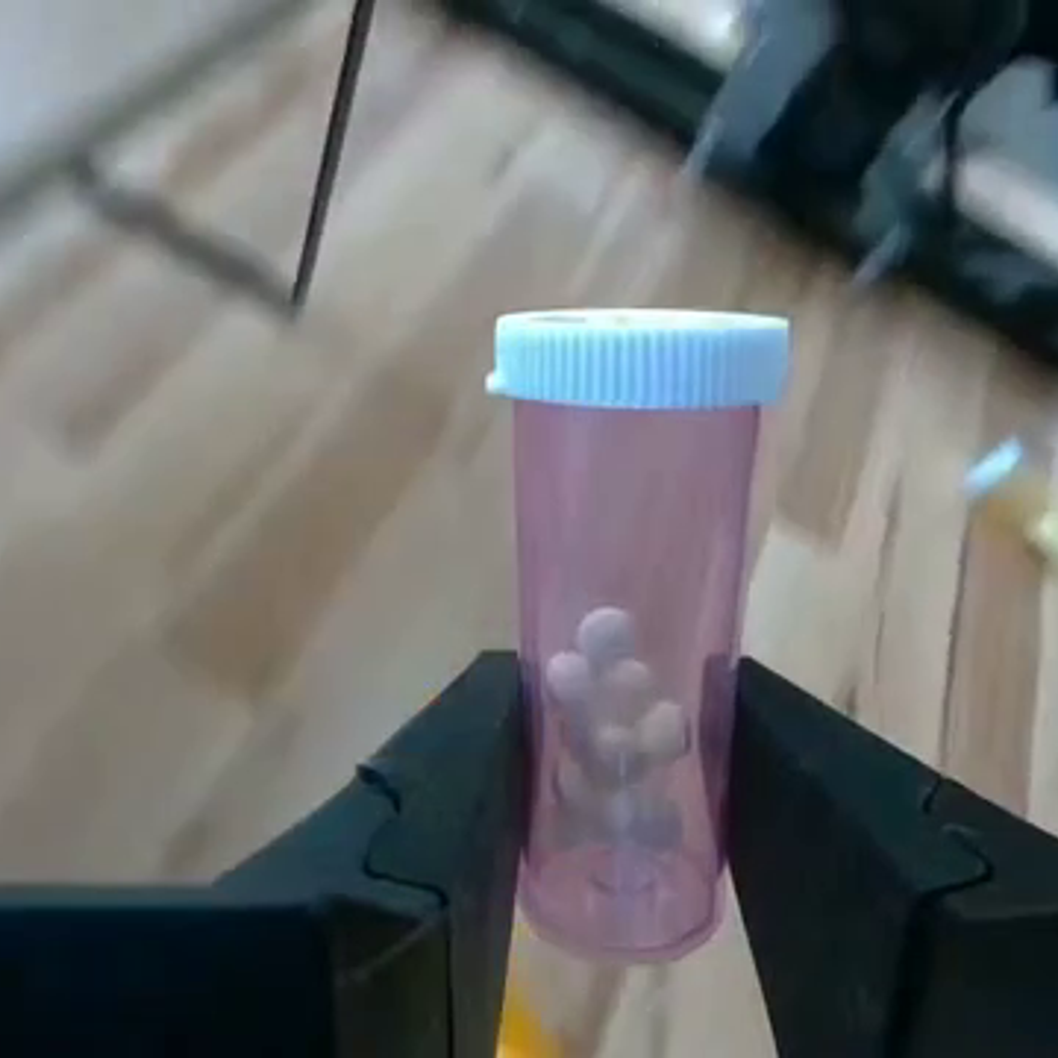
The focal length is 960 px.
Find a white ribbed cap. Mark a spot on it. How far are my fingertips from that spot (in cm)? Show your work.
Where the fingertips would meet: pixel (635, 704), depth ≈ 11.0 cm
White ribbed cap: pixel (595, 357), depth ≈ 8.4 cm
Forward = object depth - fingertip depth = 8.4 - 11.0 = -2.6 cm
Right of the fingertips ≈ -0.6 cm
Down from the fingertips ≈ -3.5 cm
Straight-line distance = sqrt(forward^2 + right^2 + down^2) = sqrt((-2.6)^2 + (-0.6)^2 + (-3.5)^2) = 4.4 cm
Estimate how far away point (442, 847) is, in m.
0.063
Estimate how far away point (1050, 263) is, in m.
0.506
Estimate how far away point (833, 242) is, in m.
0.499
